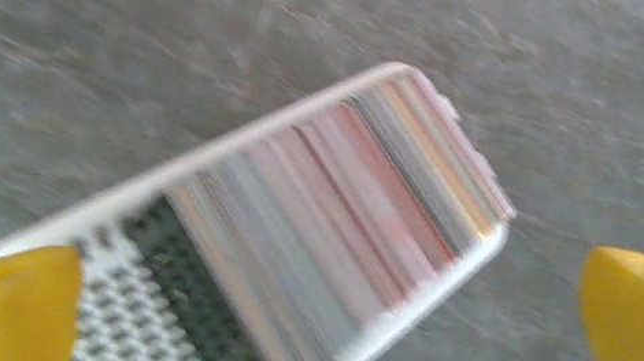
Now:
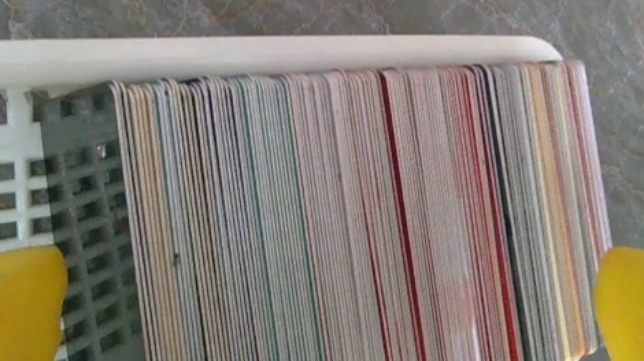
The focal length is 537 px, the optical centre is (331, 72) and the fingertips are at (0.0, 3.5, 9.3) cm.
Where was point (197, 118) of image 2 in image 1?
[212, 188]
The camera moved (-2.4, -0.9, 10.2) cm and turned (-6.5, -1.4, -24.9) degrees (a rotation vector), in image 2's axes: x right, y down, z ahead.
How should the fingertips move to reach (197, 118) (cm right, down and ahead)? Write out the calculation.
Same point in image 1: (212, 188)
Lens distortion: small
With the camera's turn undone = (212, 188) rotated by (6.5, 1.4, 24.9) degrees = (203, 70)
Disparity in y = 70 - 118 = -48 px
Pixels from centre = 70 - 72 = -2 px
Depth = (focal length * move down - pixels from centre * move ahead) / disparity = (537 * (-0.9) - (-2) * 10.2) / (-48) = (-483.3 - (-20.4)) / (-48) = -462.9 / (-48) = 9.6 cm
Right of the camera = (x - centre x) * depth / focal length = (197 - 331) * 9.6 / 537 = -2.4 cm
Down from the camera = (y - centre y) * depth / focal length = (118 - 72) * 9.6 / 537 = 0.8 cm
From the fingertips = (right, down, depth) - fingertips = (-2.4, 0.8, 9.6) - (0.0, 3.5, 9.3) = (-2.4, -2.7, 0.3) cm
Is that point where the fingertips would close? no
